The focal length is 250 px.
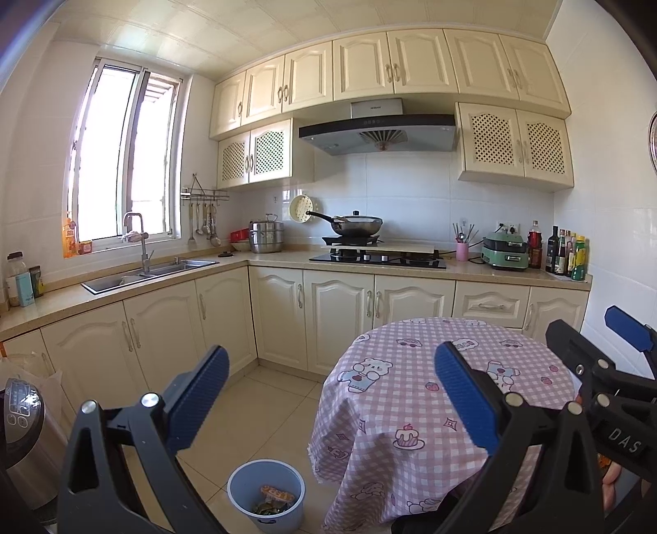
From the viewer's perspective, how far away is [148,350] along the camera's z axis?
91.6 centimetres

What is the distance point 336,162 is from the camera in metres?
1.833

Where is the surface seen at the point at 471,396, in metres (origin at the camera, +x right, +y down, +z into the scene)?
(0.055, 0.048, 0.080)

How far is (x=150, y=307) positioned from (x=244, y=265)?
722 millimetres

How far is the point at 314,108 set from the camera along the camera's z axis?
1.417 metres

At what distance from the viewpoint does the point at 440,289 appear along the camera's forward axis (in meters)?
1.158

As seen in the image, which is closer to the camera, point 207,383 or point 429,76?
point 207,383

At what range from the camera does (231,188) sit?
1.957 metres

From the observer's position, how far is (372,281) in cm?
129.2

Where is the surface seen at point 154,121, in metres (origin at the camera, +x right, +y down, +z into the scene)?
(-1.405, -1.215, 1.371)

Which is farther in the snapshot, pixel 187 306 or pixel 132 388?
pixel 187 306

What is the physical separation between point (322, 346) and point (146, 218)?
1593 millimetres

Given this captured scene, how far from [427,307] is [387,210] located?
838 millimetres

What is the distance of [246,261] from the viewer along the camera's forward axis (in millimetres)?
1574

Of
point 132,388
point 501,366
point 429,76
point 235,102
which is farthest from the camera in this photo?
point 235,102

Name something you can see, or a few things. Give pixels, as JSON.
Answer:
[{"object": "orange wrapper", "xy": [279, 493]}]

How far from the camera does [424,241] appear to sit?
168.2cm

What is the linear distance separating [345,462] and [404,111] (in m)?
1.701
